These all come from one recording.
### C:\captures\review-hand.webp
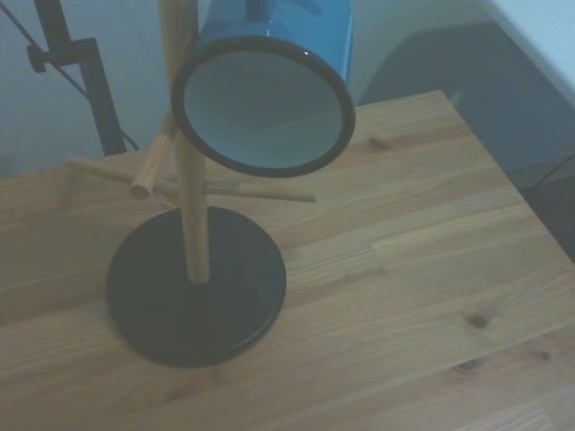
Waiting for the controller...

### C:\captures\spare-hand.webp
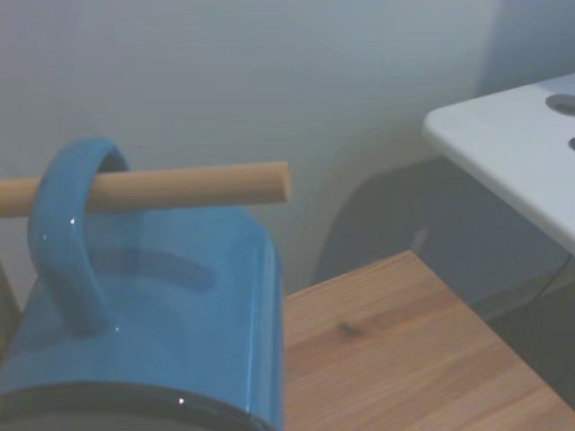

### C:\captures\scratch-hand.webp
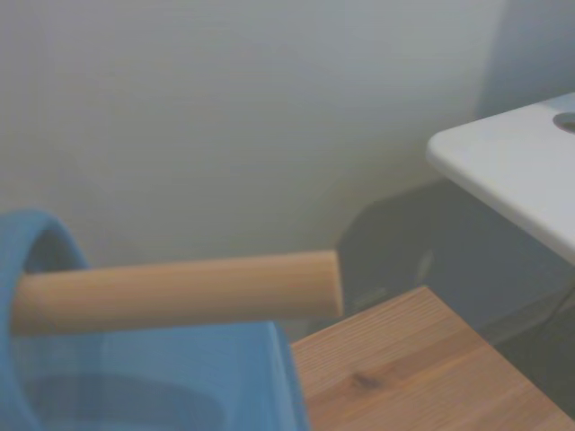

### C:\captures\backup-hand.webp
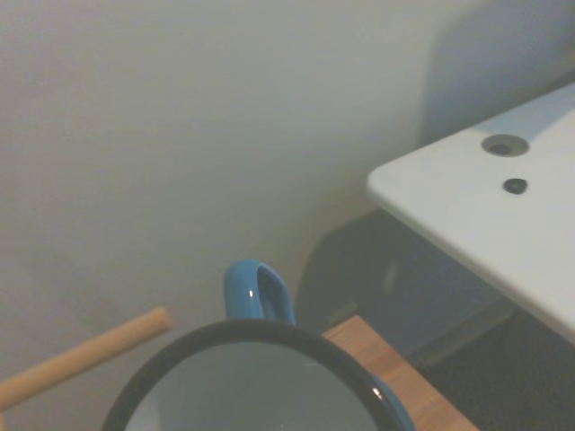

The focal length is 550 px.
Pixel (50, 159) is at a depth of 0.58 m.
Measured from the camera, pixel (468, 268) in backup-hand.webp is 0.63 m away.
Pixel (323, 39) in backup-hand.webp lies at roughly 0.69 m from the camera.
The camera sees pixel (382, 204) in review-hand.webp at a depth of 0.57 m.
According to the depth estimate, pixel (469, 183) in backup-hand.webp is 0.72 m from the camera.
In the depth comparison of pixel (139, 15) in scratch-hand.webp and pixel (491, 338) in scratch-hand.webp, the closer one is pixel (139, 15) in scratch-hand.webp.
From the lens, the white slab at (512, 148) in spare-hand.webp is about 0.66 m away.
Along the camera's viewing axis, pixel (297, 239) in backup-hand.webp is 0.87 m out.
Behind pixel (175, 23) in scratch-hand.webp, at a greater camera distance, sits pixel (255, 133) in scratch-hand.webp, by 0.12 m.
